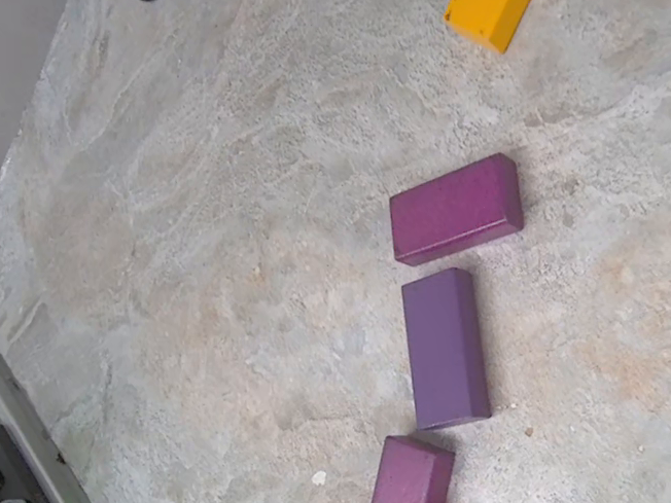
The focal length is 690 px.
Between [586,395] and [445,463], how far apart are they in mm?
69

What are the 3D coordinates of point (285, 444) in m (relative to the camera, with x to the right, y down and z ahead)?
(-0.023, 0.096, 0.368)

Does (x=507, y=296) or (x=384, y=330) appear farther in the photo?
(x=384, y=330)

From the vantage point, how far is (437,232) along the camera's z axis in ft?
1.009

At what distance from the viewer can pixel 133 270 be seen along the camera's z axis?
19.45 inches

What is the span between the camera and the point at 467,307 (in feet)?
0.961

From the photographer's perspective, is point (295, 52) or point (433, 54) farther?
point (295, 52)

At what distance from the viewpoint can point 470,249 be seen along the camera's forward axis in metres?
0.310

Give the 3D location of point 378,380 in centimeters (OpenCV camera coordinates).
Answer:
(2.3, 5.9, 33.4)

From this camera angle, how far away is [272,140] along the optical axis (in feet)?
1.378

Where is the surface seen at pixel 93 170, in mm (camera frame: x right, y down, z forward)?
(-163, -50, 552)

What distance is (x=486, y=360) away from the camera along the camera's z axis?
293 mm

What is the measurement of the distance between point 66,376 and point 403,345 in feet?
0.974

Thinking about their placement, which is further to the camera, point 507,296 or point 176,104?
point 176,104

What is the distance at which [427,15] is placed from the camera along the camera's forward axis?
35.5 cm

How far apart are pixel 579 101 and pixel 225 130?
0.769ft

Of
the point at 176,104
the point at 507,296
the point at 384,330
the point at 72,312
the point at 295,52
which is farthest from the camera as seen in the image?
the point at 72,312

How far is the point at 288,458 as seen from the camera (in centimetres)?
36.4

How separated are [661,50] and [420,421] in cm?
17.4

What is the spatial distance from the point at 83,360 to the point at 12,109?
0.287 metres

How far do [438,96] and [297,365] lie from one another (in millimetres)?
147

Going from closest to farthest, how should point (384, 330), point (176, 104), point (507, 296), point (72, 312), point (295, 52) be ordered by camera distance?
1. point (507, 296)
2. point (384, 330)
3. point (295, 52)
4. point (176, 104)
5. point (72, 312)

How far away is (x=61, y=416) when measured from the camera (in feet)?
1.716
